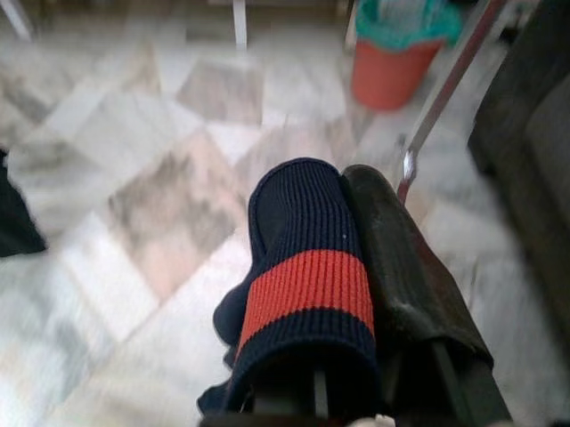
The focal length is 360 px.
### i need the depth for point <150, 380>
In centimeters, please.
71.0 centimeters

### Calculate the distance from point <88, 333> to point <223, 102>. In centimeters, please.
72.4 centimeters

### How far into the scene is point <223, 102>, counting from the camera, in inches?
43.9 inches

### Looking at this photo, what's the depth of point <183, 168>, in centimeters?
97.9 centimeters

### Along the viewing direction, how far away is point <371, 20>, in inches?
38.1 inches

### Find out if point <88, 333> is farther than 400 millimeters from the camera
Yep

